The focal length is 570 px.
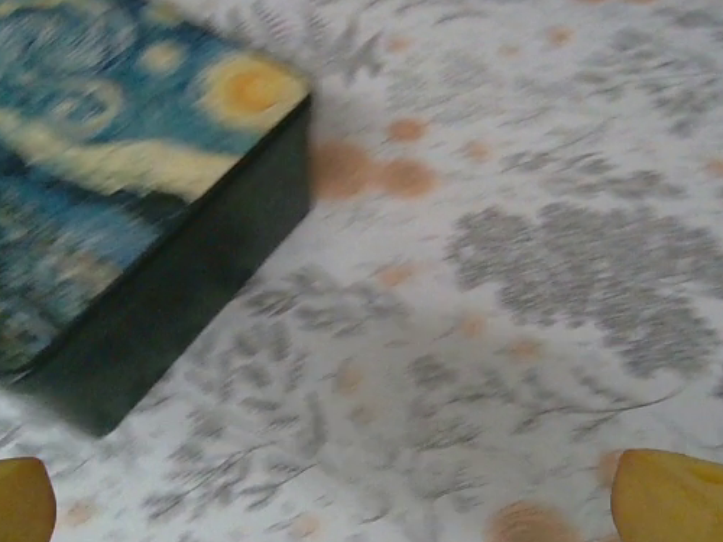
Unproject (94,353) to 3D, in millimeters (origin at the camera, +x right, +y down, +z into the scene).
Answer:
(-99, 31, 203)

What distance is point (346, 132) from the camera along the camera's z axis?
35.3 cm

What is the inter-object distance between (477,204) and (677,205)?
0.385 feet

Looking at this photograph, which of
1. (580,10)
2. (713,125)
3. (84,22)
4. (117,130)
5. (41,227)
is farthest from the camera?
(580,10)

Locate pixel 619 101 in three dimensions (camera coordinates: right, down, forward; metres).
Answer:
(0.170, -0.111, 0.380)

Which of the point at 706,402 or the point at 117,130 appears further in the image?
the point at 706,402

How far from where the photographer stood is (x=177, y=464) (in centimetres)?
24.8

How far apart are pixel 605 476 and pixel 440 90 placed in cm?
24.9

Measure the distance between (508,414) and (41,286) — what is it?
207 millimetres

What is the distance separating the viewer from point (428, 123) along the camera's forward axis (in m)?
0.360

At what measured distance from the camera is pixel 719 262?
31.9 centimetres

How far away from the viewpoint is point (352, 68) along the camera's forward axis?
1.255ft

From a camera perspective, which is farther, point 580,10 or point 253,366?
point 580,10

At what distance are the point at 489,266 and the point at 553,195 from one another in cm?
6.6

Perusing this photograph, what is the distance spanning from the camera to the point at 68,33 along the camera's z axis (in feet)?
0.853

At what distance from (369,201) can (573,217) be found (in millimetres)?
117

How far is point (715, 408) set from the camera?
0.277 m

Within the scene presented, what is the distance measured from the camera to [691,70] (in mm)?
400

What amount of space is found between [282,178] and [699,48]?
33.5cm

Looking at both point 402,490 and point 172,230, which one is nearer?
point 172,230

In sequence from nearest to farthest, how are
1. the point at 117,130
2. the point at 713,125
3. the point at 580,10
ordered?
the point at 117,130 → the point at 713,125 → the point at 580,10

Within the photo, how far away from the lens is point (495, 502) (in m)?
0.249

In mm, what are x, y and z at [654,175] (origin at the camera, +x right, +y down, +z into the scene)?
(176, -58, 349)
